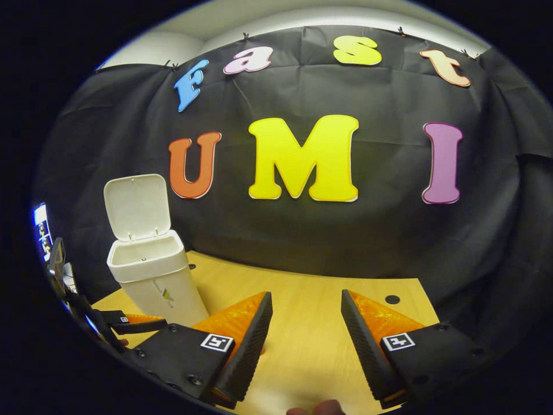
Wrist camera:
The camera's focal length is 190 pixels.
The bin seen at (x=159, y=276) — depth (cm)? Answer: 32.6 centimeters
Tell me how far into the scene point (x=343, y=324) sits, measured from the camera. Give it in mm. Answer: 414 millimeters
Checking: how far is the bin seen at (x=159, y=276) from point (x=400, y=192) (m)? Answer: 0.705 meters
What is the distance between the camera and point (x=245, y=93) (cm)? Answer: 59.4 centimeters
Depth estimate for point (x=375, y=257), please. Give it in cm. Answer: 57.8 centimeters
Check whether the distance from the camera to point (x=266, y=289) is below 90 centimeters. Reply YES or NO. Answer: YES
